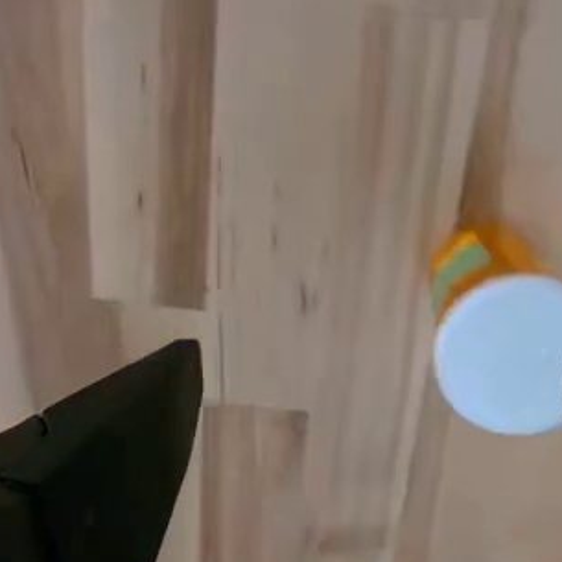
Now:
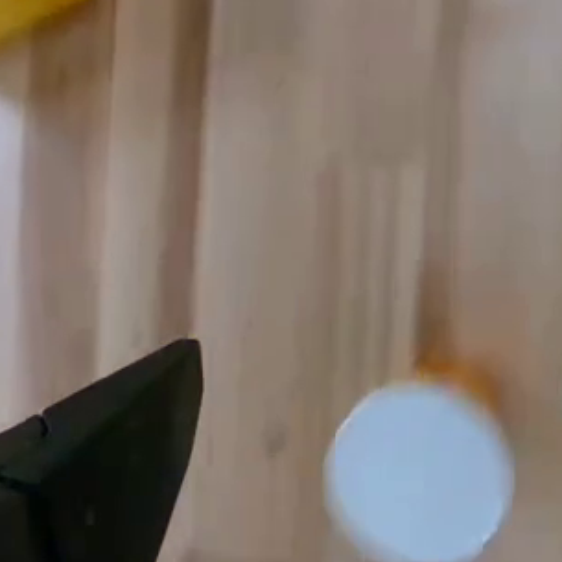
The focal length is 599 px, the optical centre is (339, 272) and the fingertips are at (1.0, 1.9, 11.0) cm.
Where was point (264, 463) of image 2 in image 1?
[297, 320]
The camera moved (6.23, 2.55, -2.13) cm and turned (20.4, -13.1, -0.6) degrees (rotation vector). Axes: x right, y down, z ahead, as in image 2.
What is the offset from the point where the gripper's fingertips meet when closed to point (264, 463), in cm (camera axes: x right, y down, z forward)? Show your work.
In image 1: (297, 320)
Lens distortion: small
With the camera's turn undone = (297, 320) rotated by (-20.4, 13.1, 0.6) degrees = (437, 554)
Disparity in x = 437 - 264 = 173 px
Pixels from centre = 437 - 339 = 98 px
Depth = (focal length * move right - pixels from centre * move ahead) / disparity = (599 * 6.23 - 98 * (-2.13)) / 173 = (3731.77 - (-208.74)) / 173 = 3940.51 / 173 = 22.8 cm
Right of the camera = (x - centre x) * depth / focal length = (264 - 339) * 22.8 / 599 = -2.9 cm
Down from the camera = (y - centre y) * depth / focal length = (463 - 272) * 22.8 / 599 = 7.3 cm
From the fingertips = (right, down, depth) - fingertips = (-2.9, 7.3, 22.8) - (1.0, 1.9, 11.0) = (-3.9, 5.4, 11.8) cm
Between the fingers? no
